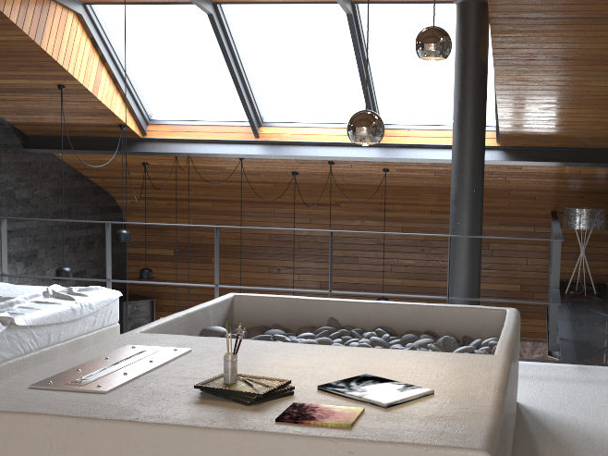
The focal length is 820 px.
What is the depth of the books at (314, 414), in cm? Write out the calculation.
Endpoints: (282, 413), (357, 418)
Physical span ≈ 24.9 cm
Span in the image = √((357 - 282)² + (418 - 413)²) = 75 px
Depth = focal length × physical span / span in the image = 820 × 24.9 / 75 = 272.2 cm
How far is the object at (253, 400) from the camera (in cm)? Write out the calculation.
Endpoints: (201, 391), (294, 388)
Physical span ≈ 33.5 cm
Span in the image = √((294 - 201)² + (391 - 388)²) = 93 px
Depth = focal length × physical span / span in the image = 820 × 33.5 / 93 = 295.4 cm
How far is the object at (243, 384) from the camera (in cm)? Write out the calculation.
Endpoints: (199, 382), (293, 386)
Physical span ≈ 33.7 cm
Span in the image = √((293 - 199)² + (386 - 382)²) = 94 px
Depth = focal length × physical span / span in the image = 820 × 33.7 / 94 = 294.0 cm
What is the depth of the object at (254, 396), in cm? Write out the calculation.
Endpoints: (204, 391), (294, 388)
Physical span ≈ 32.6 cm
Span in the image = √((294 - 204)² + (391 - 388)²) = 90 px
Depth = focal length × physical span / span in the image = 820 × 32.6 / 90 = 297.0 cm
